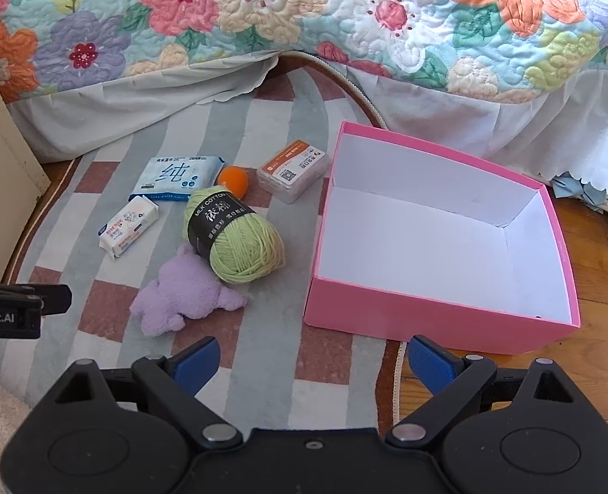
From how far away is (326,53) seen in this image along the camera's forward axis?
368mm

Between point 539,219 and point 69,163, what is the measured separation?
0.759 metres

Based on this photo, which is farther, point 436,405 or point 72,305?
point 72,305

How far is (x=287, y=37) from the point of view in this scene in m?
0.359

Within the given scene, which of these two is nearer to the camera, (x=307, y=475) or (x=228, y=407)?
(x=307, y=475)

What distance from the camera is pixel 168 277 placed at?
1.066 feet

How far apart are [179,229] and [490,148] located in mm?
433

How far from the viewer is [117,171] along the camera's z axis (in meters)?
0.445

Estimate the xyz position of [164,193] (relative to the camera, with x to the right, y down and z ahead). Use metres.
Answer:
(-0.189, -0.074, 0.401)

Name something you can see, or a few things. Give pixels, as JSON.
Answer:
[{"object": "white scalloped bed skirt", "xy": [589, 136]}]

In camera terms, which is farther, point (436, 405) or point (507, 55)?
point (507, 55)

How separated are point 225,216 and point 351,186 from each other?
0.193 meters

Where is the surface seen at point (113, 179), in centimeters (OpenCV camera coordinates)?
(-30.0, -11.0, 43.5)

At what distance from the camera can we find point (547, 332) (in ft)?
0.831

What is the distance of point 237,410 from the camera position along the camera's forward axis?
0.283m

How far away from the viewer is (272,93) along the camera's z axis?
490 mm

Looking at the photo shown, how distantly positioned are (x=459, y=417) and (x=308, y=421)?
0.260 m

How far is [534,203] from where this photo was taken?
0.356 meters
